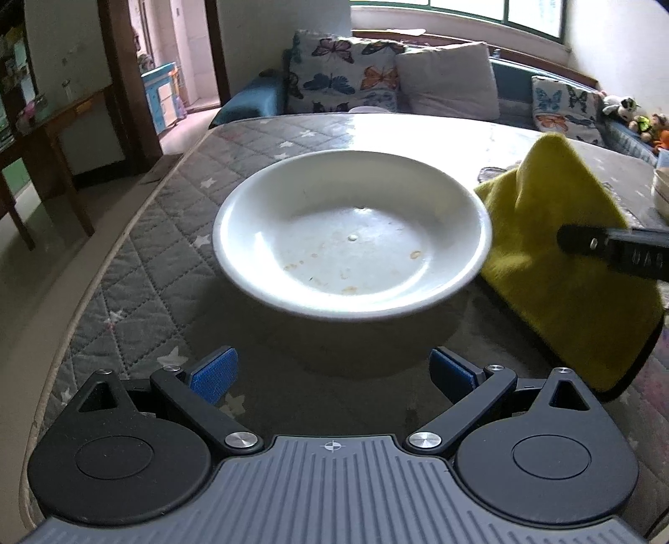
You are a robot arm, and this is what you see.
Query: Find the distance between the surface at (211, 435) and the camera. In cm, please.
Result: 6.2 centimetres.
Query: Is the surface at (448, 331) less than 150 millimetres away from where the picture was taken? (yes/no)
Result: No.
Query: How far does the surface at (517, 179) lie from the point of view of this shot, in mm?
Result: 215 millimetres.
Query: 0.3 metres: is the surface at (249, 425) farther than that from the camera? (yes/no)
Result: No.
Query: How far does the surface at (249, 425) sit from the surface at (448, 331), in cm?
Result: 14.7 centimetres.
